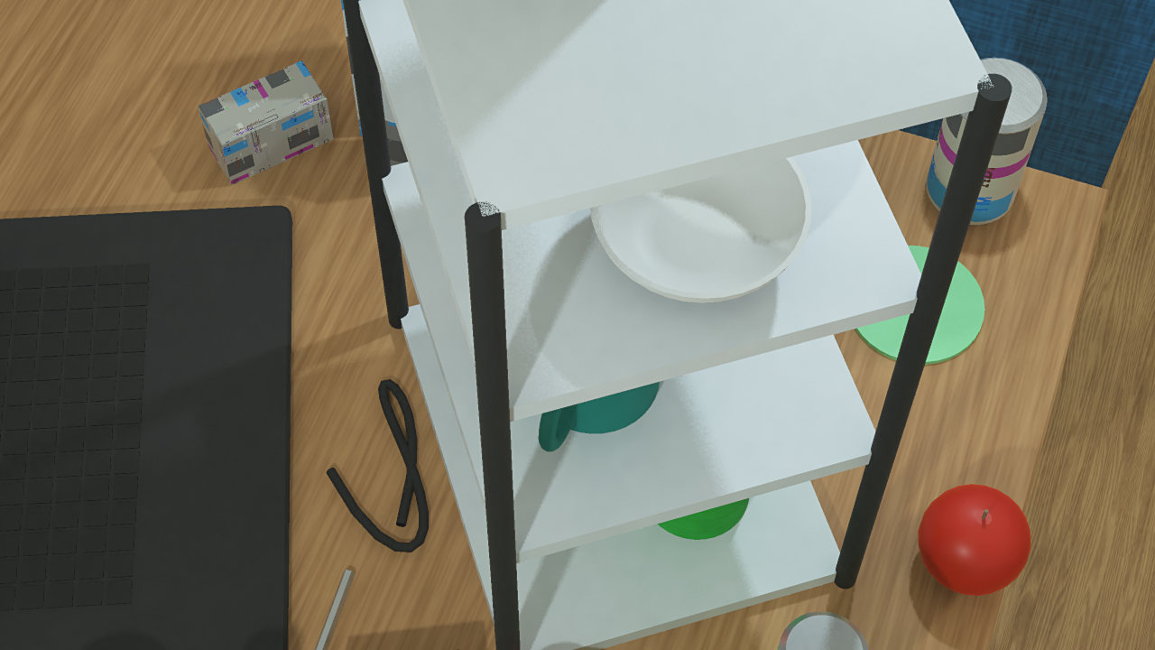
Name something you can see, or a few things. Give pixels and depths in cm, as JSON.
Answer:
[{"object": "laptop", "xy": [145, 430], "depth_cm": 135.9}, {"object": "bowl", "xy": [710, 232], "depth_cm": 102.6}]

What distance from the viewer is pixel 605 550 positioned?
1.314 m

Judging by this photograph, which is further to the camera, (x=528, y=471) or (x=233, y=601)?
(x=233, y=601)

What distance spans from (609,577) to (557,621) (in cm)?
4.6

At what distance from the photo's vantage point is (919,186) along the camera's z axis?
148.3cm

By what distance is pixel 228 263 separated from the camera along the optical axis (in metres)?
1.429

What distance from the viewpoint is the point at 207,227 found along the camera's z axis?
1445mm

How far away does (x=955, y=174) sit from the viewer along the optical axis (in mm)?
916

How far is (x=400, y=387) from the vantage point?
1386 millimetres

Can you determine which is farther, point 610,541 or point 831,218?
point 610,541

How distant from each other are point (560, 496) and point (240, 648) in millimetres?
271

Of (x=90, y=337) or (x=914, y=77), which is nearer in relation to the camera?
(x=914, y=77)

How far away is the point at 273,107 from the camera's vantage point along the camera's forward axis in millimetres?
1452

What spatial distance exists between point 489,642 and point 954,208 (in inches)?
19.84

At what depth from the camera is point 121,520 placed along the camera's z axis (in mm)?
1323

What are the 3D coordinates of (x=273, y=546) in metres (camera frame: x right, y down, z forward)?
(-0.201, 0.147, 1.315)

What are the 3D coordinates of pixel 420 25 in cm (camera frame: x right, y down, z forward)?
(-6.9, -13.3, 88.0)

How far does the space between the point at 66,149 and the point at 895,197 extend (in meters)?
0.624
